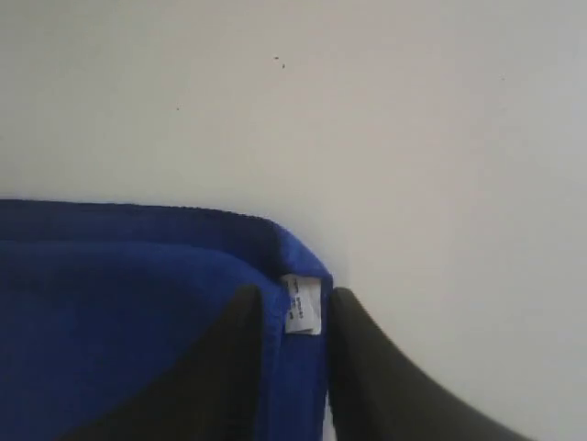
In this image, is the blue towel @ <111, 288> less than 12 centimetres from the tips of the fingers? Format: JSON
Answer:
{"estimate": false}
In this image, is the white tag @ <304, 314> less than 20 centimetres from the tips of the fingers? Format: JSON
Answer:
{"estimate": true}
